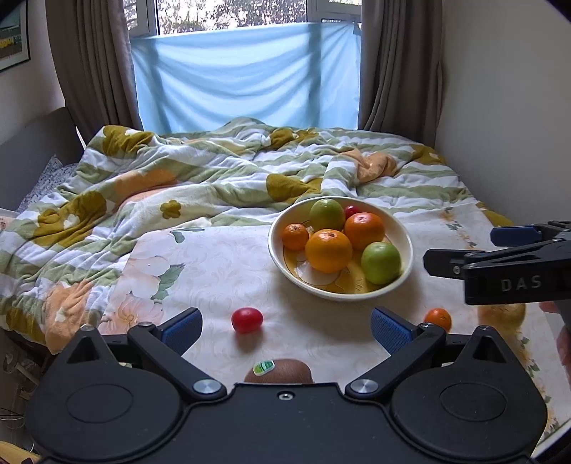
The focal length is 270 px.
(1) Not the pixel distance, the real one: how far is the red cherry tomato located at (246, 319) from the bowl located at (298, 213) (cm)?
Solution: around 18.9 centimetres
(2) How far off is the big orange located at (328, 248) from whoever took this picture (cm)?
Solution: around 30.9 centimetres
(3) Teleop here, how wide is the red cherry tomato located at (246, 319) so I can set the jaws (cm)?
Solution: around 3.4 centimetres
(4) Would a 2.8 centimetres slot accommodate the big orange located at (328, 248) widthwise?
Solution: no
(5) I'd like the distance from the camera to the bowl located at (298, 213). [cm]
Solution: around 39.7 centimetres
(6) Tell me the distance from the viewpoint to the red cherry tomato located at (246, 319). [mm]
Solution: around 272 millimetres
